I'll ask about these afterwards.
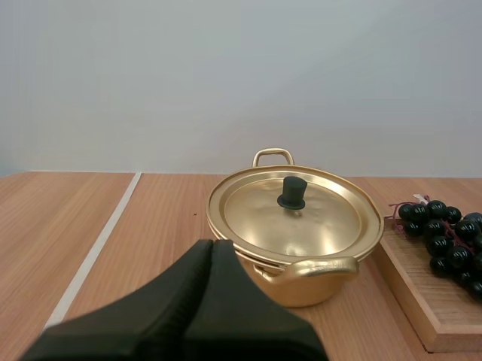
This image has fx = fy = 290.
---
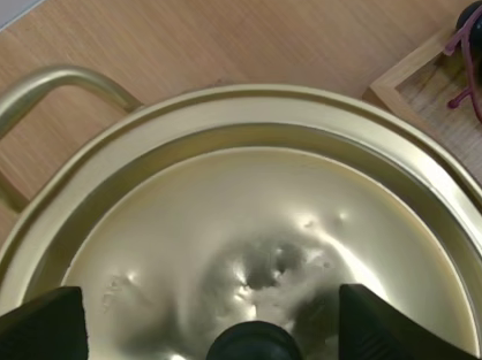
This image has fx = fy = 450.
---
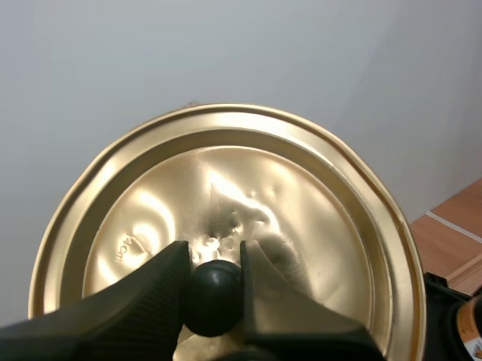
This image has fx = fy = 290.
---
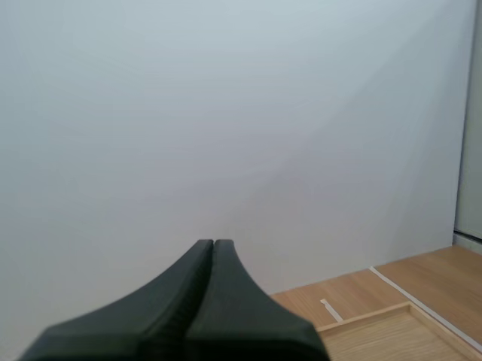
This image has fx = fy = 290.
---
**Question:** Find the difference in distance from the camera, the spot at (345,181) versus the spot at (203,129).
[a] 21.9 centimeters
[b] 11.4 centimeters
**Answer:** b

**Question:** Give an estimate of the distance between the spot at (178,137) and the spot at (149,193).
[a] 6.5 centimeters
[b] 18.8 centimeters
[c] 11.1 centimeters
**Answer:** c

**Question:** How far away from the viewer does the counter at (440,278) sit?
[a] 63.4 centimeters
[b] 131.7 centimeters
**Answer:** a

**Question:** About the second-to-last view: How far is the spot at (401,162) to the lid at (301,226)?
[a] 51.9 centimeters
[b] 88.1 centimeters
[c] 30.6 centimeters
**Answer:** a

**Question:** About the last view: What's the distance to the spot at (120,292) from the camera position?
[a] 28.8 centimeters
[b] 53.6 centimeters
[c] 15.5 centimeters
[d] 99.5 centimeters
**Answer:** b

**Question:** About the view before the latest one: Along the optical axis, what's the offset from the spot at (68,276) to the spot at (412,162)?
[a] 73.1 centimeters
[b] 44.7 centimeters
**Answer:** b

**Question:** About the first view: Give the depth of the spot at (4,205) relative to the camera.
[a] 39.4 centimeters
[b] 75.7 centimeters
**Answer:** a

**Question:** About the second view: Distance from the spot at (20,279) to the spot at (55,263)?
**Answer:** 1.1 centimeters

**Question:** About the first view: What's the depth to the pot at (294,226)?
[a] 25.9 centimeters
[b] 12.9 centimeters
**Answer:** a

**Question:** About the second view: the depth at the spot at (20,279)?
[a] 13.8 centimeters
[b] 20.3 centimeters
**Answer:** a

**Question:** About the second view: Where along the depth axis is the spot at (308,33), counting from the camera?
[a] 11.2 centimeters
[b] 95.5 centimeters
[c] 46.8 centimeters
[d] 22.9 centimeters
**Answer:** d

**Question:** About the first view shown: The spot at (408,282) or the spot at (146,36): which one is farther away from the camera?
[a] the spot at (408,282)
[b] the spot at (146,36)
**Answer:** b

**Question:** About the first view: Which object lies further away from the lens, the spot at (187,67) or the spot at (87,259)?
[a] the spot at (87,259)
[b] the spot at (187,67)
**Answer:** b

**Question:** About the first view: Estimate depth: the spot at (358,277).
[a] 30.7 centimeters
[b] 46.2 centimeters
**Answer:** a

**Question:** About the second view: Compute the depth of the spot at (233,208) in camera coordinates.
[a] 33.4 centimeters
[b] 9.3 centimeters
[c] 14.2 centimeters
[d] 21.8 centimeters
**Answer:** c

